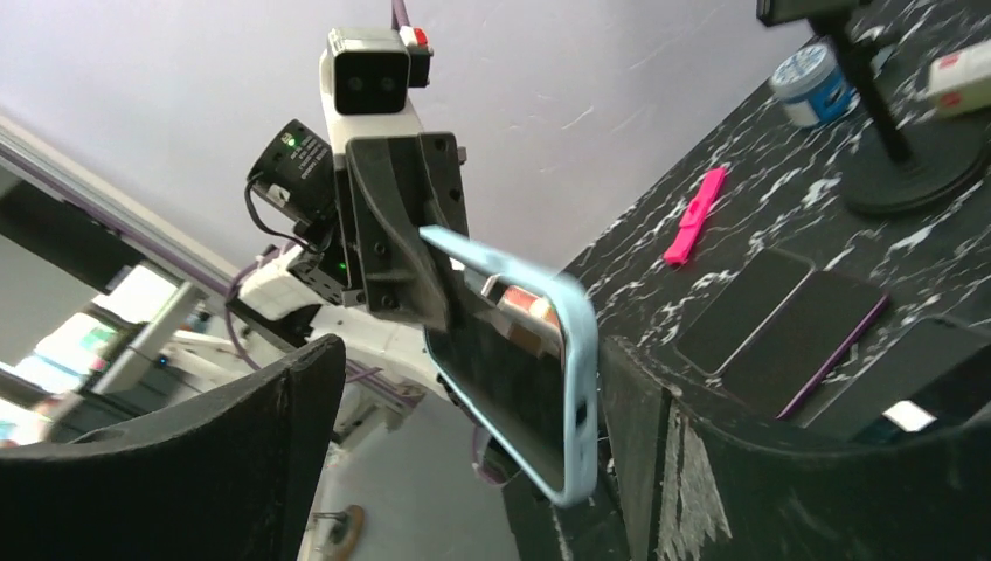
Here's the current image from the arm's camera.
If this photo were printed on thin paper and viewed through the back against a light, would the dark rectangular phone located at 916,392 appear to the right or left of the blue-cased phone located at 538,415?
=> Left
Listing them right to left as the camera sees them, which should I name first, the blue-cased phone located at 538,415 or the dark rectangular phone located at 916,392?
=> The dark rectangular phone
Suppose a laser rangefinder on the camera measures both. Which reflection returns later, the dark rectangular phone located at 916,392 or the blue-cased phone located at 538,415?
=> The dark rectangular phone
